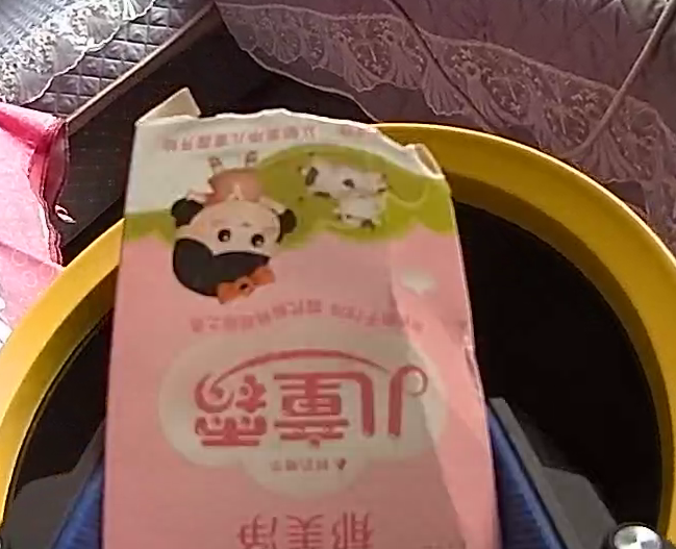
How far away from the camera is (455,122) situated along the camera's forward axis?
0.716 metres

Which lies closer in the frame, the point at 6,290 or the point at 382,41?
the point at 6,290

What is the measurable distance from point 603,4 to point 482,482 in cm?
45.7

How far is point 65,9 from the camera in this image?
1.014 metres

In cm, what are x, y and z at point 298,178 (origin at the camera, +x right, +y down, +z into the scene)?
(-0.7, -1.7, 11.4)

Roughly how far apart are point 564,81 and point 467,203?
0.355 m

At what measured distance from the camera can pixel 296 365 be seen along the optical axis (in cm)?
10.1

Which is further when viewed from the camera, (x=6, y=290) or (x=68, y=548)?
(x=6, y=290)

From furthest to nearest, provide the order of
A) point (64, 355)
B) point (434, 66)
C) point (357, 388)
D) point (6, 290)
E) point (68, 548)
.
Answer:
point (434, 66), point (6, 290), point (64, 355), point (357, 388), point (68, 548)

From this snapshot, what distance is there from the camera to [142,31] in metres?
1.055

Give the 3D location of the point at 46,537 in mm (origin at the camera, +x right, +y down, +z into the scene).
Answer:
(-41, 38, 79)

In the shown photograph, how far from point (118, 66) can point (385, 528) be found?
1126 mm

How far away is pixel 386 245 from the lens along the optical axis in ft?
0.363

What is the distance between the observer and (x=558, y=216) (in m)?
0.198

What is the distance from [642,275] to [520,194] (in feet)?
0.180

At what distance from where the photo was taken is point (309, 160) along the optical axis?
4.54 inches

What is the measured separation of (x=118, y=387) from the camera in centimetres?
9.9

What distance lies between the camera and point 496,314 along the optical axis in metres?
0.243

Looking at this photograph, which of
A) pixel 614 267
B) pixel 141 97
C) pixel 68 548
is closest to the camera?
pixel 68 548

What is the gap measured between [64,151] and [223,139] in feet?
2.351

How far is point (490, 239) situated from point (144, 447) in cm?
16.5

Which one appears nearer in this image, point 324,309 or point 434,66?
point 324,309

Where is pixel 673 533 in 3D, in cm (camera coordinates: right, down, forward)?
(7.9, 6.1, 12.7)
